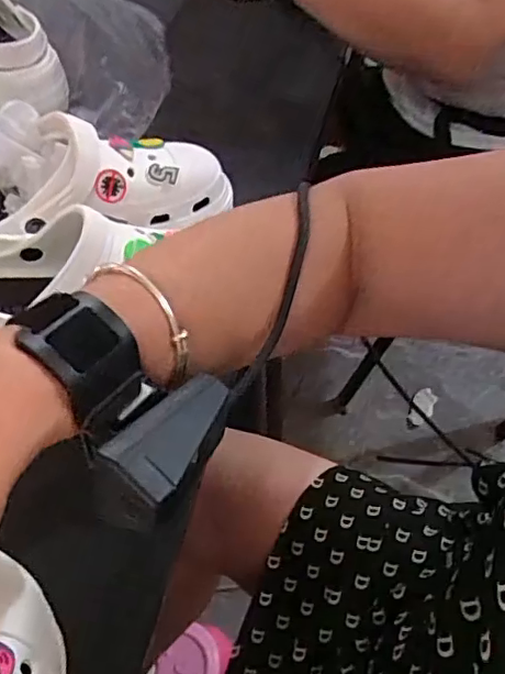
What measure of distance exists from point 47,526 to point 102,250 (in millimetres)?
184

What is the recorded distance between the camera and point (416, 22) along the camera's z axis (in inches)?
26.11

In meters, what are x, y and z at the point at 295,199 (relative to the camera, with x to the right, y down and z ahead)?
(0.023, -0.072, 0.346)

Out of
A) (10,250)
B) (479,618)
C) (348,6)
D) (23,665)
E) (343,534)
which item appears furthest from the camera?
(348,6)

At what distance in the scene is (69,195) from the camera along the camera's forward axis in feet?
1.522

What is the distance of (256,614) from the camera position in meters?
0.571

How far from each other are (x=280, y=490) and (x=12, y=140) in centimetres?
39.2

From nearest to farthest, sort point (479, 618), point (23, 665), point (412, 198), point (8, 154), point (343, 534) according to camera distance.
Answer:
point (23, 665), point (412, 198), point (479, 618), point (8, 154), point (343, 534)

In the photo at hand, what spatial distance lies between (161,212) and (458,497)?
0.945 metres

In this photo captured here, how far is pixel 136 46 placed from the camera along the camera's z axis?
658 mm

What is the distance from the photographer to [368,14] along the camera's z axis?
639mm

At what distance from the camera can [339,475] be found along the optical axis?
0.619 metres

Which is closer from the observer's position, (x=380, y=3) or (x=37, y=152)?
(x=37, y=152)

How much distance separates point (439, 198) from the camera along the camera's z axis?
31.2 cm

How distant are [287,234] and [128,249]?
5.84 inches

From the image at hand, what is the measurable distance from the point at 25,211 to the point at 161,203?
10.2 centimetres

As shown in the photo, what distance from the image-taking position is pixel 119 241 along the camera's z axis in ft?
1.395

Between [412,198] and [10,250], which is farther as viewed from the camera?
[10,250]

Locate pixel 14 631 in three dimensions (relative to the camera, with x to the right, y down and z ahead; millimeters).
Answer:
(-112, 139, 280)

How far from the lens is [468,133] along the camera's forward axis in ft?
3.157

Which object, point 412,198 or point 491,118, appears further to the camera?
point 491,118

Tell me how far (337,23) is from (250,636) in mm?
592

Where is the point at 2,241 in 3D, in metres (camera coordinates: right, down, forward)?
(-0.173, -0.065, 0.434)
